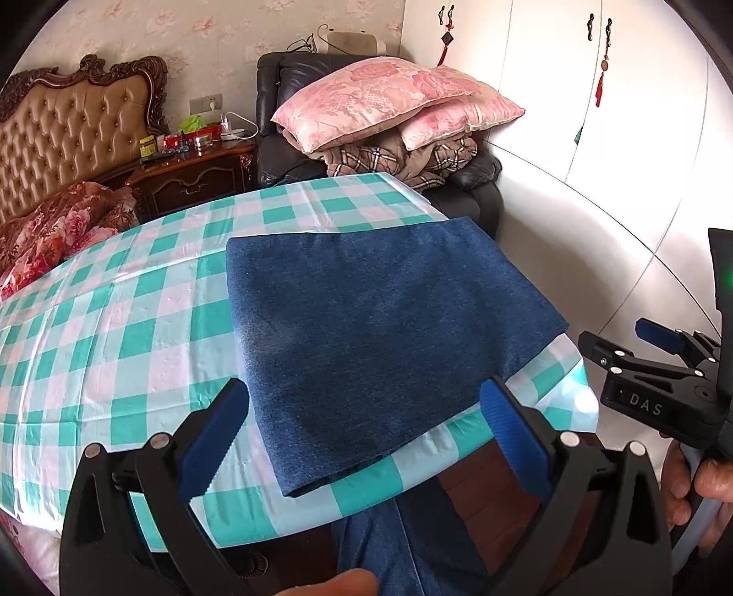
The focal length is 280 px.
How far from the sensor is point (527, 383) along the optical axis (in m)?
0.259

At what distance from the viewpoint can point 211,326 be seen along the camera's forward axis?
290mm

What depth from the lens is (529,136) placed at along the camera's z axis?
2.603 ft

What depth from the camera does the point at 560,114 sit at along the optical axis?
24.93 inches

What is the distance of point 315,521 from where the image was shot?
0.168 metres

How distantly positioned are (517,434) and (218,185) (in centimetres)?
123.4

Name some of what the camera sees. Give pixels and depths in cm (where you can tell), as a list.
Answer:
- checked bench (115, 321)
- pants (380, 330): 25.8 cm

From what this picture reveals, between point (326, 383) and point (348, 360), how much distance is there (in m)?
0.029

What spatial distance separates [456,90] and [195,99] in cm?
124.5

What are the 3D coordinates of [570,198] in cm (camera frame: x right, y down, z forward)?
(70.9, -35.9, 74.1)

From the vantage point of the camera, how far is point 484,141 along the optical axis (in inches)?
38.70

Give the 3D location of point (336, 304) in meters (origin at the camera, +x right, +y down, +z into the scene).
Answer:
(-0.029, 0.003, 0.275)

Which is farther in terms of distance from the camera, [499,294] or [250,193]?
[250,193]

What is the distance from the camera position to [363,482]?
0.627ft

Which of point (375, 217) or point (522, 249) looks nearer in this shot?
point (375, 217)

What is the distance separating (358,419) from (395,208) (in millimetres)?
406

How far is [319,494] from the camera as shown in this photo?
18.1 centimetres

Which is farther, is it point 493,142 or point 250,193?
point 493,142
